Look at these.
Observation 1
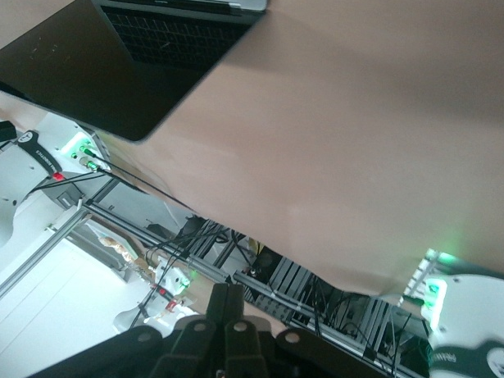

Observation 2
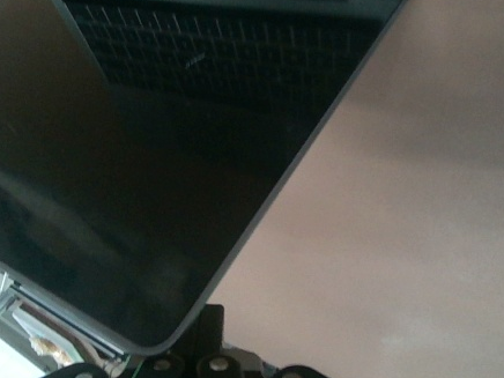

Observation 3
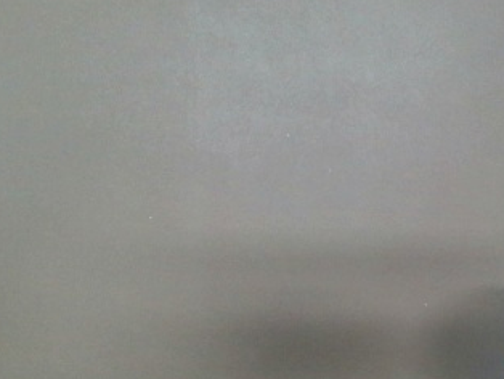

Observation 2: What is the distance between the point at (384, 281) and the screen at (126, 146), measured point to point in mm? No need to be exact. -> about 303 millimetres
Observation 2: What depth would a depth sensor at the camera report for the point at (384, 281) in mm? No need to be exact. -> about 404 millimetres
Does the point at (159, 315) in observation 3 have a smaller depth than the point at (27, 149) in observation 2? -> no
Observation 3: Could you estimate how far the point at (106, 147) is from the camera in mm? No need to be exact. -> about 593 millimetres
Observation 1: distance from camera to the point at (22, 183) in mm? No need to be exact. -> about 796 millimetres
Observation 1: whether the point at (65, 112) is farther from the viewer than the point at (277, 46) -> no
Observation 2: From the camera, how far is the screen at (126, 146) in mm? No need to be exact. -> about 169 millimetres
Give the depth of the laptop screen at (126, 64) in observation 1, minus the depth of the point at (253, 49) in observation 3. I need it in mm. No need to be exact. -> -251 millimetres
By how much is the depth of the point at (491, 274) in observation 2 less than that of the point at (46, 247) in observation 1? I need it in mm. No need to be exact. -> 1241 millimetres
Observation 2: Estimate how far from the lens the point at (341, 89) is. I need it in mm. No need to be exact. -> about 177 millimetres
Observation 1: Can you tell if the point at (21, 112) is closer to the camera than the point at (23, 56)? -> no
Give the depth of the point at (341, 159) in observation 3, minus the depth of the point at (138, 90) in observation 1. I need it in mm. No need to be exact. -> 284 millimetres
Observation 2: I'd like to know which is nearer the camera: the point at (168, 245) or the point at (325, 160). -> the point at (168, 245)
